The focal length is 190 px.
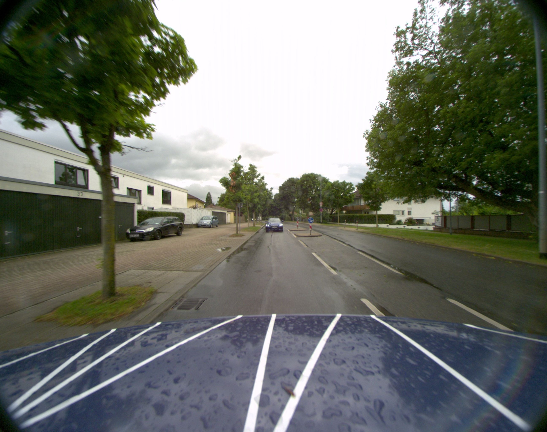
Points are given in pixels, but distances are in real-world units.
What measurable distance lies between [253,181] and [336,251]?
765 inches

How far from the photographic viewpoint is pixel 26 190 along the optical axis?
7529 mm

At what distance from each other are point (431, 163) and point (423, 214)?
34602 millimetres

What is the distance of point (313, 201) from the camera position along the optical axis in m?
44.5

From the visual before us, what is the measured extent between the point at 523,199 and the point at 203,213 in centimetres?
2908

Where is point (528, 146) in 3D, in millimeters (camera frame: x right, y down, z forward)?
(9342, -2654, 7070)

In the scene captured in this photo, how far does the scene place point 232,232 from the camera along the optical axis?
19582 mm

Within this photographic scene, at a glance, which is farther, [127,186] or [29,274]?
[127,186]

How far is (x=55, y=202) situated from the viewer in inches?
338

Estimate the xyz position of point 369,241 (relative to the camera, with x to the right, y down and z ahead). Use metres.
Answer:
(5.93, 1.44, 11.99)

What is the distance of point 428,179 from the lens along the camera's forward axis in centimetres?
1515

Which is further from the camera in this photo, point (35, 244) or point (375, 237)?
point (375, 237)

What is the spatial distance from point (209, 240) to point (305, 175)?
3344 centimetres

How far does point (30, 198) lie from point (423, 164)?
69.6 feet

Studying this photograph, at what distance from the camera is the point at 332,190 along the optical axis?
3292 centimetres

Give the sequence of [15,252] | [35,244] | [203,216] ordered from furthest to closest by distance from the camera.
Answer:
[203,216]
[35,244]
[15,252]

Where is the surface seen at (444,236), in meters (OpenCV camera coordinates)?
(14.44, 1.54, 16.30)

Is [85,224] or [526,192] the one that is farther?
[526,192]

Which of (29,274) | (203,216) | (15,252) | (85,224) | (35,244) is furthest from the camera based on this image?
(203,216)

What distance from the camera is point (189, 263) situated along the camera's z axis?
274 inches

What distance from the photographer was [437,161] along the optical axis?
10.7 metres

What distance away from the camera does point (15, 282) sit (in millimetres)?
4596

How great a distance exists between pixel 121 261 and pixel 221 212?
1159 inches
